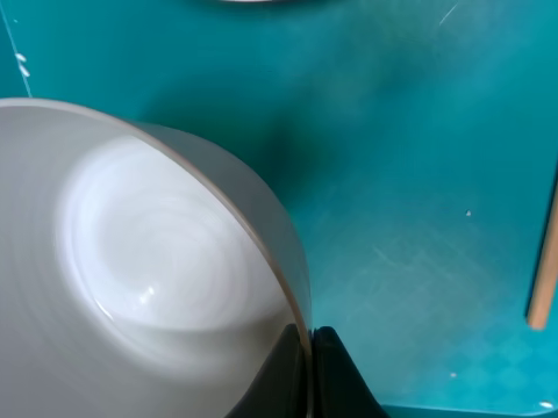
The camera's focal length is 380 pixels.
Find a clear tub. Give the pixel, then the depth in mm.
clear tub not found

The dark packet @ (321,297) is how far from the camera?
no dark packet in this image

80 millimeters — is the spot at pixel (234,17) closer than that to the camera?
no

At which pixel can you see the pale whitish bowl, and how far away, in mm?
(113,267), 153 millimeters

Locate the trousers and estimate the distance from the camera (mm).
no trousers visible

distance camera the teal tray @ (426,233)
165 millimeters

